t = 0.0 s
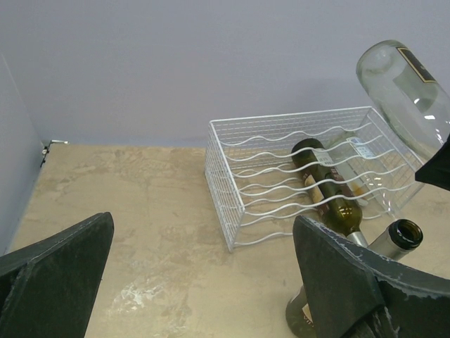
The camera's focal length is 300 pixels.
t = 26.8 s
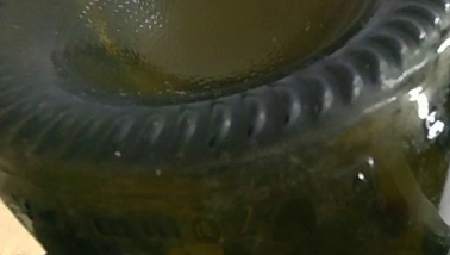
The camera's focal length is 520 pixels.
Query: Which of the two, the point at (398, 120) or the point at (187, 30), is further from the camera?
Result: point at (187, 30)
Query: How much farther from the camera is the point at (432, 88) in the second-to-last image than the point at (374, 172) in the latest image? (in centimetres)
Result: 37.0
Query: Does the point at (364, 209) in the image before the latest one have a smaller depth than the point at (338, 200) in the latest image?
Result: no
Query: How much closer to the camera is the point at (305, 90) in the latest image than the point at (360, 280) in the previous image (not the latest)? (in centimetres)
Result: 2.5
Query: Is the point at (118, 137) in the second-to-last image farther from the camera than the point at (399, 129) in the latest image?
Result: yes
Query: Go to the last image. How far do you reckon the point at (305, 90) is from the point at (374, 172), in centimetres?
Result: 1.3
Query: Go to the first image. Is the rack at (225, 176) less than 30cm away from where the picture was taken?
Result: no
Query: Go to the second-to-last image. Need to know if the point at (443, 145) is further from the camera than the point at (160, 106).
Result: no
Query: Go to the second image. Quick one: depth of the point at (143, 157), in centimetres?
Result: 5.8
